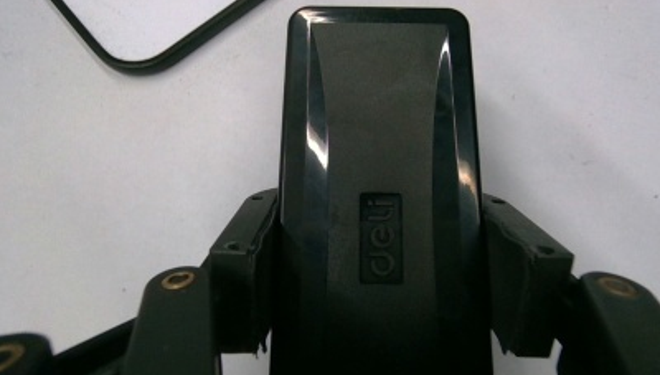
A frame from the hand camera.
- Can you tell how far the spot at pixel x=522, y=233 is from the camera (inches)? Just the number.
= 2.7
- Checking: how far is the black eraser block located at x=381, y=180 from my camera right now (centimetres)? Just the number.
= 7.6
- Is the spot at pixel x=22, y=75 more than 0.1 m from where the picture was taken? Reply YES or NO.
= YES
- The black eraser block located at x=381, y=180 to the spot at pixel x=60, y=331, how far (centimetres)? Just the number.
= 11.6
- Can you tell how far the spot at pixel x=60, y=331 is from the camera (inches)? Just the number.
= 4.6
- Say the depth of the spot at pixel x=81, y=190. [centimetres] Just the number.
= 12.8
